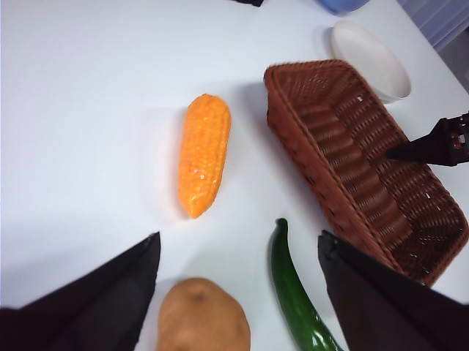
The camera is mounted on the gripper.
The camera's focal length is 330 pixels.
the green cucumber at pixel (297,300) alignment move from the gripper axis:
5 centimetres right and 14 centimetres down.
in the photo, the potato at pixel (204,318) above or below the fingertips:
Below.
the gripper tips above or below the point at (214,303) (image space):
Above.
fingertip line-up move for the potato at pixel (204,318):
2 centimetres left and 9 centimetres down.
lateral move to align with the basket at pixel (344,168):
14 centimetres right.
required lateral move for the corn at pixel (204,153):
Left.
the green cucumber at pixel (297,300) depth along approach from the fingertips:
12 centimetres.
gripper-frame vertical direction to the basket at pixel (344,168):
Down.
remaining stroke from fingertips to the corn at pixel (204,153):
18 centimetres.
